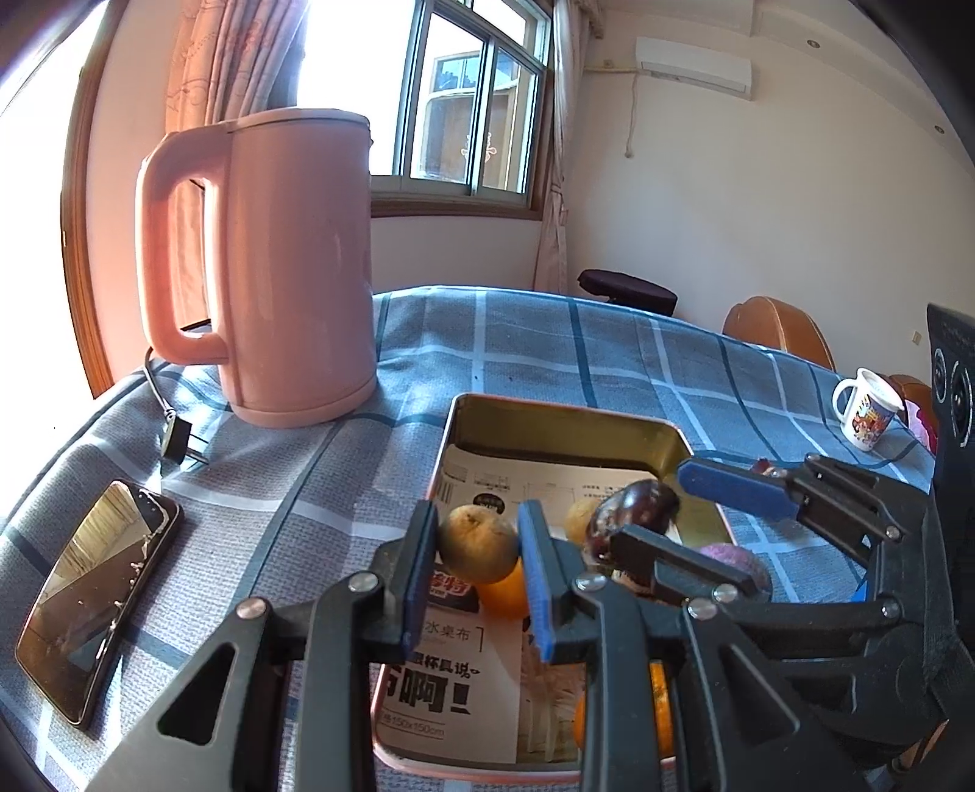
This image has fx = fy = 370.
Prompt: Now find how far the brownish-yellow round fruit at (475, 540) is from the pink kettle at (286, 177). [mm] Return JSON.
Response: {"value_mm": 229}

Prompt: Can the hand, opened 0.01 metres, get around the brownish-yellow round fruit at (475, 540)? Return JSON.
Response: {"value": false}

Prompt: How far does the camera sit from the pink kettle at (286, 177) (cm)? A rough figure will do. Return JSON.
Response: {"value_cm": 17}

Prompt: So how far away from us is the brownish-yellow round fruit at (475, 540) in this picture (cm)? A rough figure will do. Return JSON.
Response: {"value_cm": 11}

